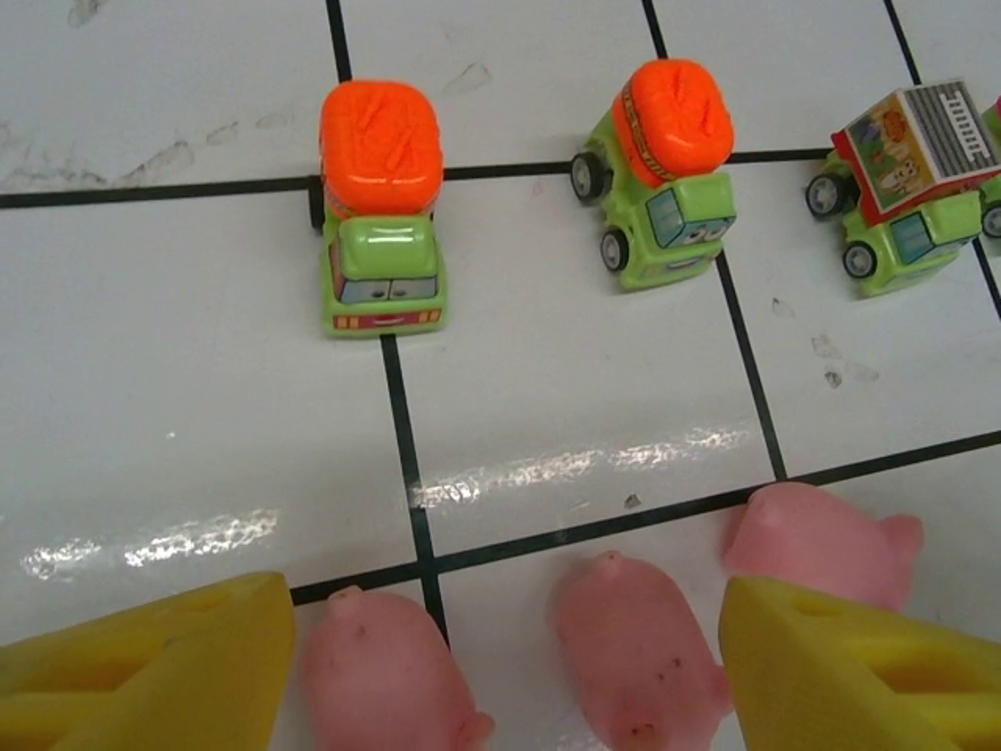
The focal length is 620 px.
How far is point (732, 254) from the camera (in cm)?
18.4
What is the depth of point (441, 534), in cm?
14.7
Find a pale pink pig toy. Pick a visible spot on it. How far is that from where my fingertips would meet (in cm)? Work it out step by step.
Where the fingertips would meet: pixel (506, 604), depth ≈ 9.4 cm
Pale pink pig toy: pixel (801, 535), depth ≈ 14.1 cm
Forward = object depth - fingertip depth = 14.1 - 9.4 = 4.7 cm
Right of the fingertips ≈ 6.8 cm
Down from the fingertips ≈ 0.2 cm
Straight-line distance = sqrt(forward^2 + right^2 + down^2) = sqrt(4.7^2 + 6.8^2 + 0.2^2) = 8.3 cm
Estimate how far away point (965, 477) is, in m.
0.18
